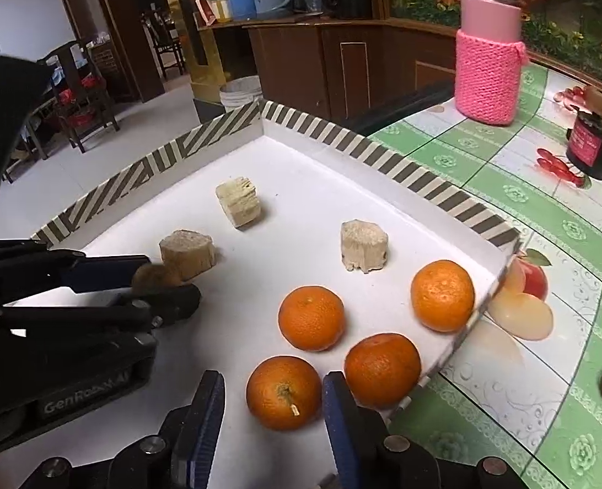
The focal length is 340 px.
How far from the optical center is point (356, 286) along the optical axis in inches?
7.02

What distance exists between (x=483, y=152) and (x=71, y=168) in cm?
287.6

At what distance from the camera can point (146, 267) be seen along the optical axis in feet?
0.59

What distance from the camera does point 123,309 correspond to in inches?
4.47

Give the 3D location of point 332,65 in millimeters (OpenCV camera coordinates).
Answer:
(136, -723, 1231)

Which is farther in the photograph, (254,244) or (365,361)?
(254,244)

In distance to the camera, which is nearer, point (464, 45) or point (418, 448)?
point (418, 448)

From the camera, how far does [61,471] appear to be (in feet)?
0.17

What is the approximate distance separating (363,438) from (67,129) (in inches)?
129.76

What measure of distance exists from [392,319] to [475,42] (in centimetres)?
30.3

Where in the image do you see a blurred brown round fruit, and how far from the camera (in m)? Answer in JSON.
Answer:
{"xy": [157, 275], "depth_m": 0.177}

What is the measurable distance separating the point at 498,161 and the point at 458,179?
2.51 inches

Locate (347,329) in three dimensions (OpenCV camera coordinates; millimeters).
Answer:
(23, 41, 161)

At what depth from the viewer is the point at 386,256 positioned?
0.19 m

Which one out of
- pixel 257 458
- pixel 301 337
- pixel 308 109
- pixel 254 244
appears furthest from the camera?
pixel 308 109

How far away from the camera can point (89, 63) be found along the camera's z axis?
8.009ft

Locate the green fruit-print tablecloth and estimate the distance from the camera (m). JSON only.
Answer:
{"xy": [510, 399], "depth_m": 0.129}

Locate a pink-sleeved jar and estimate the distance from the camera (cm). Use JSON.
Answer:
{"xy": [488, 74], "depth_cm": 28.4}

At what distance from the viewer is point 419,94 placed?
379 mm

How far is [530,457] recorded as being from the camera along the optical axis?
4.20 inches

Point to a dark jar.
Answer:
(590, 146)
